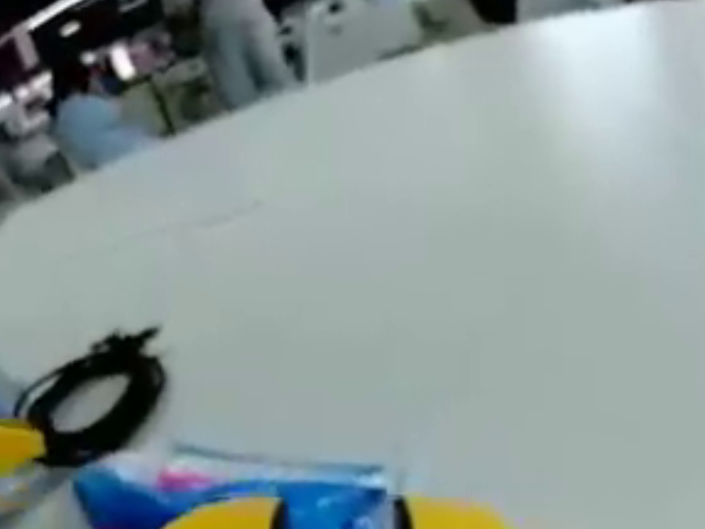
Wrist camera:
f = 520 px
How much is the distance from the table @ (627, 238) to the point at (28, 206) in inches? Just the number. 49.7
How much is the distance from the point at (111, 30) to the point at (319, 231) in inches? Just the number. 134.3
How much is the distance from the point at (223, 89) to the point at (676, 486) in inches? Just the number. 109.7
How much is the distance from the point at (233, 23) to the point at (157, 199) in inches? Just the number. 84.4
From the camera's viewpoint, is the table @ (627, 238) closer in than the point at (223, 89)? (Y/N) Y
Range to the point at (233, 23) in inches? Just the number. 95.7
How much further away from here is the point at (157, 199) than the point at (319, 231) in inches? Just the number. 9.8
